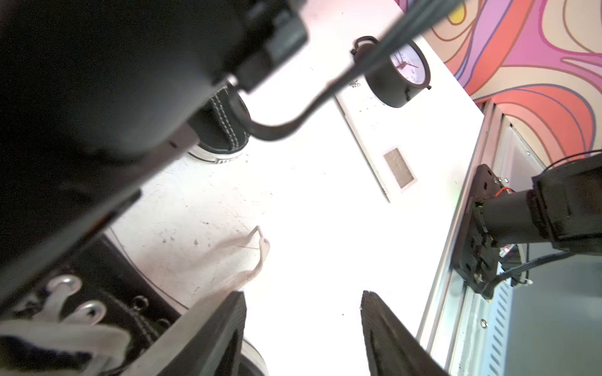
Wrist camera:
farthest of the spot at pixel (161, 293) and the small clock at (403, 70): the small clock at (403, 70)
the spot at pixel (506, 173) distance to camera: 38 cm
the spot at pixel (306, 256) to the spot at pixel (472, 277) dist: 22 cm
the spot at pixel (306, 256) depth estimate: 19 cm
